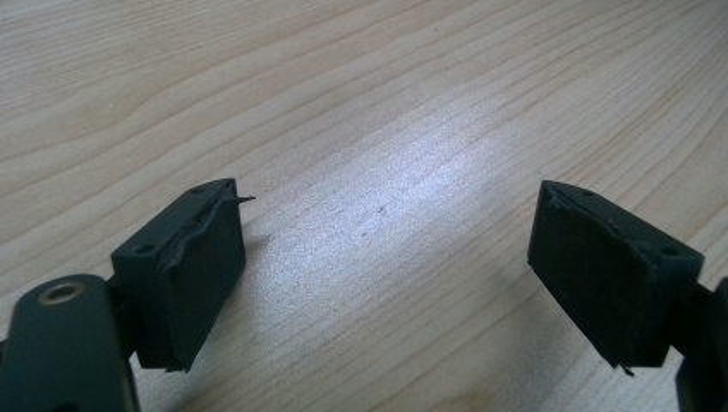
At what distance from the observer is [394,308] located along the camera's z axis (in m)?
0.10

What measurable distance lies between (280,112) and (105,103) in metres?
0.06

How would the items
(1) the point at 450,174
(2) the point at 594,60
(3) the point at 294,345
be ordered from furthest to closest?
(2) the point at 594,60, (1) the point at 450,174, (3) the point at 294,345

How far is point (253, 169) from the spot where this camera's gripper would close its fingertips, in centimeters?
4.8

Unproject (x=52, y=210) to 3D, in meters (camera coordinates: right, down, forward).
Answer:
(-0.086, 0.001, 0.102)

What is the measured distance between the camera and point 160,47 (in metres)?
0.13

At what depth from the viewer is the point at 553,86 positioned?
0.472 ft

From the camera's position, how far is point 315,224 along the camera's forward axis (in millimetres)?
109

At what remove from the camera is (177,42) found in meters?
0.13

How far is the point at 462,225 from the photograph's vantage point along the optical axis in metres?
0.11

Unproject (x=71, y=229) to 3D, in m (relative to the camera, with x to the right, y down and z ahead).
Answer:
(-0.079, 0.007, 0.101)

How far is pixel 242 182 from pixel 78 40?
82 mm

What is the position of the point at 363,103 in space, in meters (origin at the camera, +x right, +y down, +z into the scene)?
(0.000, -0.035, 0.130)

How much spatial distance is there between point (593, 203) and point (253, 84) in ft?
0.35

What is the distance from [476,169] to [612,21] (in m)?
0.11

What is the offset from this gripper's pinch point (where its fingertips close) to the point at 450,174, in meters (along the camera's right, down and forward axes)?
(0.018, -0.017, 0.009)

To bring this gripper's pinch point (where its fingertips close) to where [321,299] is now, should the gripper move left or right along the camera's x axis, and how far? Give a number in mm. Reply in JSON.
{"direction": "left", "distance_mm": 22}

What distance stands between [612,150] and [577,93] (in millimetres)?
26

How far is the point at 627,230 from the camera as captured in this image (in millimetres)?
67

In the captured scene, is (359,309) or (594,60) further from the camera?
(594,60)

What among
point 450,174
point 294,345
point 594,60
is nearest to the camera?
point 294,345

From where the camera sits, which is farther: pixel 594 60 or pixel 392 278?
pixel 594 60

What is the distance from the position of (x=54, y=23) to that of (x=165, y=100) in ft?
0.18

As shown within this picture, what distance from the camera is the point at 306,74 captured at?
5.22 inches

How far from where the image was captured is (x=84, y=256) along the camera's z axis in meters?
0.10

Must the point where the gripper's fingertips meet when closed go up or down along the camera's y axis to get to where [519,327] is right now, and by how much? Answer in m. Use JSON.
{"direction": "down", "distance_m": 0.027}
